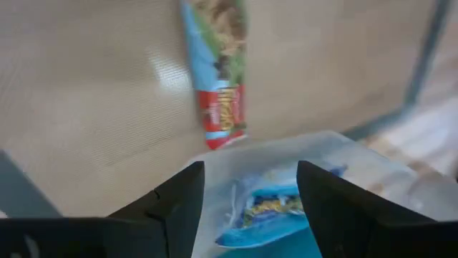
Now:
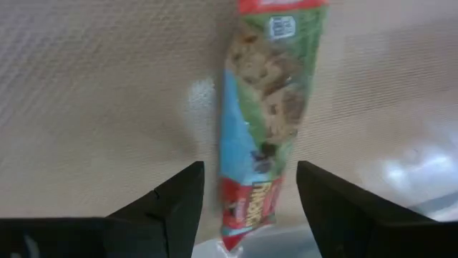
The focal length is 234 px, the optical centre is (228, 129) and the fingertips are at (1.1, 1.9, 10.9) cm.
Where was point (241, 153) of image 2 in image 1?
[205, 65]
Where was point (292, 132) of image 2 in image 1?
[240, 45]
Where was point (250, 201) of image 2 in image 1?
[220, 105]
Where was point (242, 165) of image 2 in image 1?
[208, 76]
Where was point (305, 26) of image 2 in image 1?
out of view
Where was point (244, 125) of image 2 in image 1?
[203, 42]
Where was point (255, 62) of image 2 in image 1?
out of view
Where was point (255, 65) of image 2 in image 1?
out of view
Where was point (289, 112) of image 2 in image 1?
[234, 29]
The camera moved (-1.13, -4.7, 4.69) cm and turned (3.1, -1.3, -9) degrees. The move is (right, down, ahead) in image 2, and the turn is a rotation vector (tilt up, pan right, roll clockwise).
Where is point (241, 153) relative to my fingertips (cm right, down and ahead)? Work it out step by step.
Match in image 1: (205, 65)
Lens distortion: small
With the camera's turn undone = (205, 65) rotated by (-3.1, 1.3, 9) degrees = (220, 76)
Parallax in y = 76 - 153 = -77 px
Pixels from centre = 76 - 129 = -53 px
Depth = (focal length × move down - pixels from centre × move ahead) / parallax = (234 × (-4.7) - (-53) × 4.69) / (-77) = (-1099.8 - (-248.57)) / (-77) = -851.23 / (-77) = 11.1 cm
Right of the camera = (x - centre x) × depth / focal length = (241 - 228) × 11.1 / 234 = 0.6 cm
Down from the camera = (y - centre y) × depth / focal length = (153 - 129) × 11.1 / 234 = 1.1 cm
From the fingertips = (right, down, depth) - fingertips = (0.6, 1.1, 11.1) - (1.1, 1.9, 10.9) = (-0.5, -0.8, 0.2) cm
Would the fingertips close on that exact spot? yes
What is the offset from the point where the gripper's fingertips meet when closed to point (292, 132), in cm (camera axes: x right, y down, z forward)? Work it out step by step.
Match in image 1: (240, 45)
Lens distortion: small
With the camera's turn undone = (240, 45) rotated by (-3.1, 1.3, 9) degrees = (257, 62)
Parallax in y = 62 - 132 = -70 px
Pixels from centre = 62 - 129 = -67 px
Depth = (focal length × move down - pixels from centre × move ahead) / parallax = (234 × (-4.7) - (-67) × 4.69) / (-70) = (-1099.8 - (-314.23)) / (-70) = -785.57 / (-70) = 11.2 cm
Right of the camera = (x - centre x) × depth / focal length = (292 - 228) × 11.2 / 234 = 3.1 cm
Down from the camera = (y - centre y) × depth / focal length = (132 - 129) × 11.2 / 234 = 0.1 cm
From the fingertips = (right, down, depth) - fingertips = (3.1, 0.1, 11.2) - (1.1, 1.9, 10.9) = (2.0, -1.8, 0.3) cm
Would the fingertips close on that exact spot? maybe
